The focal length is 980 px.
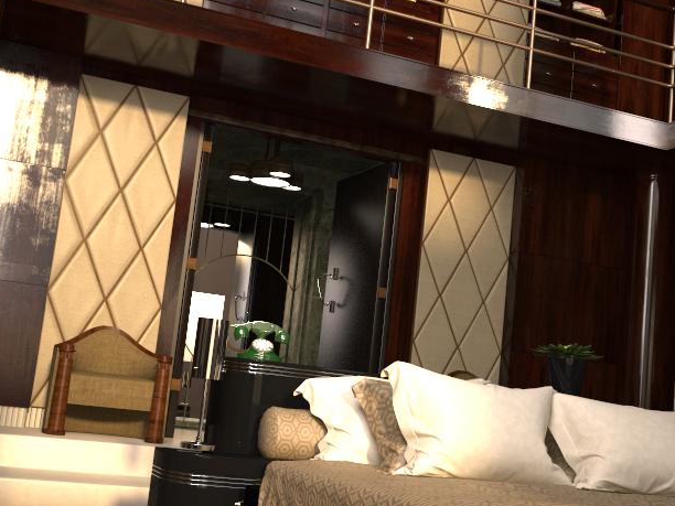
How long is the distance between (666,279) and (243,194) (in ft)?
10.5

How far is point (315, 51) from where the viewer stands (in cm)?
492

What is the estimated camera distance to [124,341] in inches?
198

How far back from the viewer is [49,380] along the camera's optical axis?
4633 mm

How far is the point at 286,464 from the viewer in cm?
266

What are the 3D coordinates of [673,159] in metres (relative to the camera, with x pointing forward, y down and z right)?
(5.82, -0.56, 2.01)

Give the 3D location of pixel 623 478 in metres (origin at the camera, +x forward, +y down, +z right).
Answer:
(2.65, 0.62, 0.78)

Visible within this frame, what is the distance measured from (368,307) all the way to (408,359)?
1.39 feet

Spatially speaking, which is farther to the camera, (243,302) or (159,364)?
(243,302)

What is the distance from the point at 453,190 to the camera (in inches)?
235

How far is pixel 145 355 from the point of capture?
500cm

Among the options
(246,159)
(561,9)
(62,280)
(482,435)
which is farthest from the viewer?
(246,159)

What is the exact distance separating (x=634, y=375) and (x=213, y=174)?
3.30 meters

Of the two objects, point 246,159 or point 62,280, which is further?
point 246,159

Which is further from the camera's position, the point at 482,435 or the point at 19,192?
the point at 19,192

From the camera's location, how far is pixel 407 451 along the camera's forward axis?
101 inches

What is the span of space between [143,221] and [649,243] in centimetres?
300

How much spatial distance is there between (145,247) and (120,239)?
0.44ft

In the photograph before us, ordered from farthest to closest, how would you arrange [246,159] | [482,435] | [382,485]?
[246,159]
[482,435]
[382,485]

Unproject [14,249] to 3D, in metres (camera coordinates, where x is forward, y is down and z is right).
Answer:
(4.92, -0.02, -1.62)

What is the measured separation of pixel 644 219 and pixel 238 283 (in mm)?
3026

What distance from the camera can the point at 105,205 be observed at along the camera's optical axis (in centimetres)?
520

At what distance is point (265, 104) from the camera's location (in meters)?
5.62
